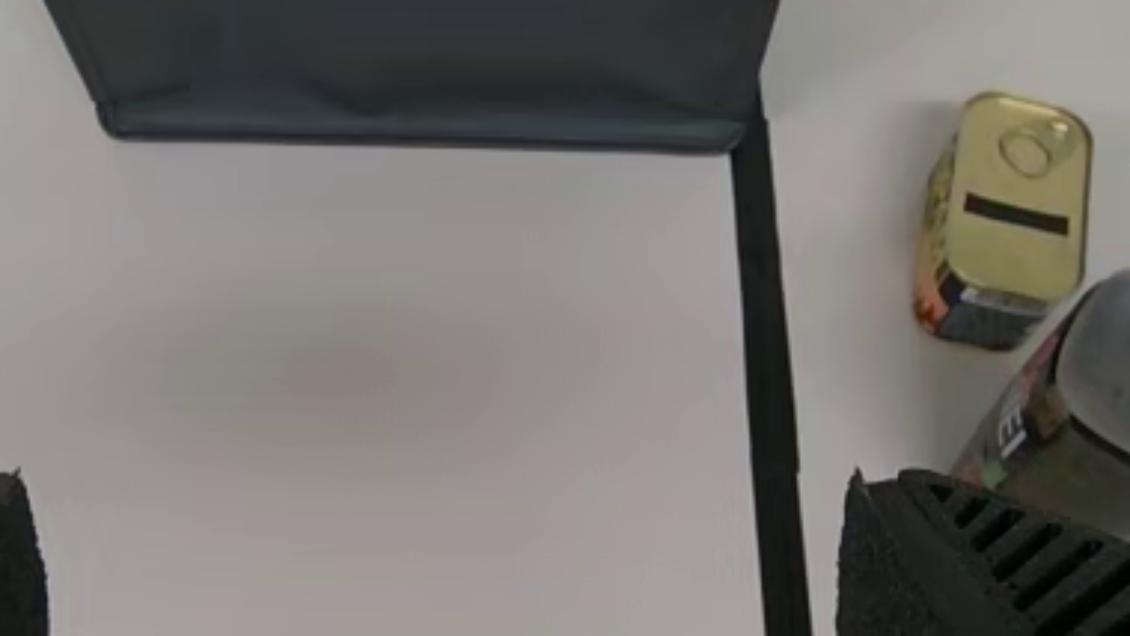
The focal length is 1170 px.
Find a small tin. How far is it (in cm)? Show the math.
Position in the image: (1009, 188)
Edge pixels: (989, 345), (1024, 98)
Span in the image = sqrt((1024 - 989)^2 + (345 - 98)^2) = 249 px
True span: about 10.6 cm
Depth = focal length * true span / span in the image = 1170 * 10.6 / 249 = 49.8 cm
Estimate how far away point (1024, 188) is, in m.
0.475
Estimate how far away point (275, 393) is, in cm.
48.3
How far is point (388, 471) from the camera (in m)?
0.469
